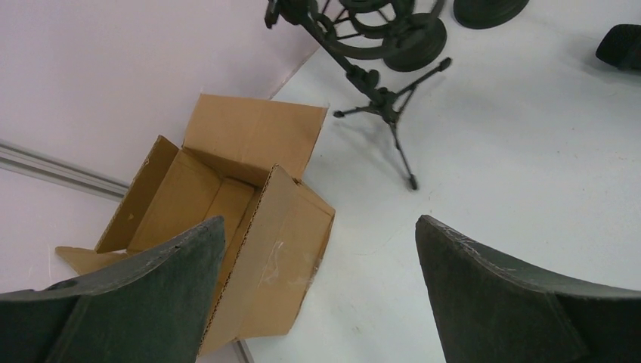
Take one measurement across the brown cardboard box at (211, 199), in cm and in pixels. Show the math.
True size ≈ 31.6 cm
Edges: (153, 146), (307, 287)
Apparent size = √((307 - 153)² + (287 - 146)²) = 209 px
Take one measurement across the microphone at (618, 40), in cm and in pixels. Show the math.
True size ≈ 4.9 cm
Edges: (618, 25), (618, 68)
Apparent size = 68 - 25 = 43 px
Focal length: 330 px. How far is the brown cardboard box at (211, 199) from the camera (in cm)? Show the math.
Distance = focal length · true size / apparent size = 330 · 31.6 / 209 = 49.9 cm
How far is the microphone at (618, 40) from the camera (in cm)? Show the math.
Distance = focal length · true size / apparent size = 330 · 4.9 / 43 = 37.6 cm
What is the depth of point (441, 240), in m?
0.118
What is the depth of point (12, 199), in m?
0.473
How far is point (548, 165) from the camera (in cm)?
39.4
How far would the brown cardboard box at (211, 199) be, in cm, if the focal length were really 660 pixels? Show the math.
Distance = focal length · true size / apparent size = 660 · 31.6 / 209 = 99.8 cm
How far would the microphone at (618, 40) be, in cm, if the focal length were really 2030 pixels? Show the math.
Distance = focal length · true size / apparent size = 2030 · 4.9 / 43 = 231.3 cm
